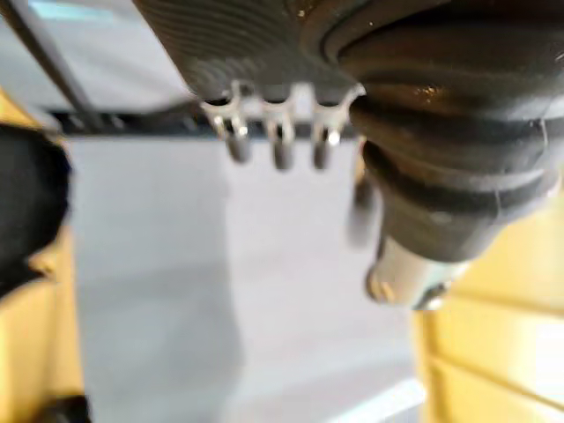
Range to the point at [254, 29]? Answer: 0.072 meters
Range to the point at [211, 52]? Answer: 0.085 meters
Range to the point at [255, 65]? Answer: 0.088 meters
